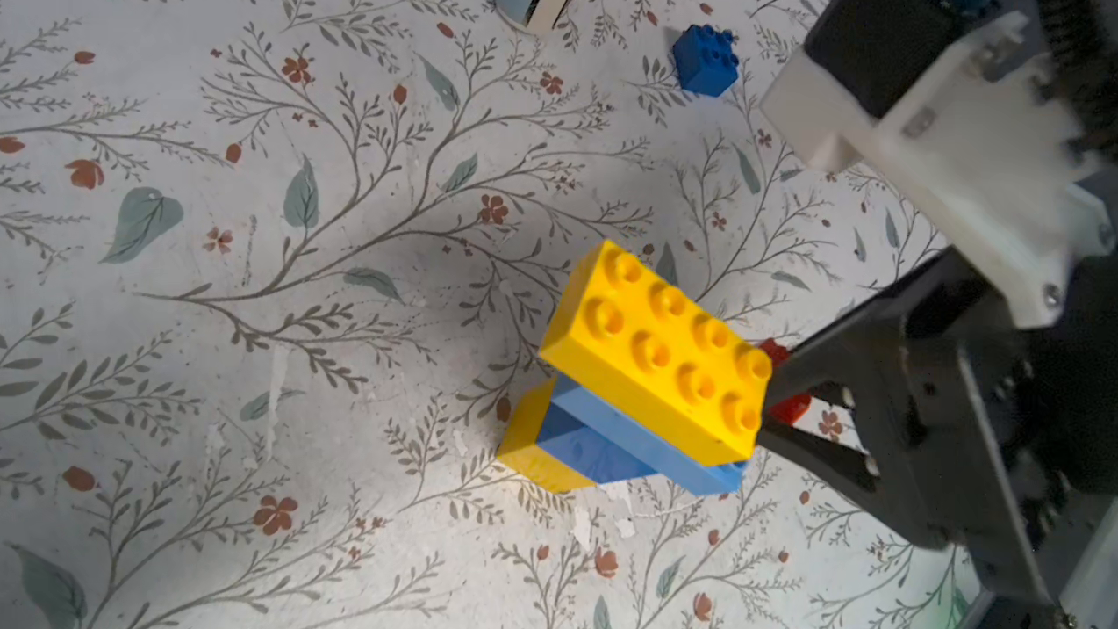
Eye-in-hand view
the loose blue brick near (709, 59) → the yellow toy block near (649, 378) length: 28.5 centimetres
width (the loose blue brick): 4.1 centimetres
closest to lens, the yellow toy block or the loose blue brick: the yellow toy block
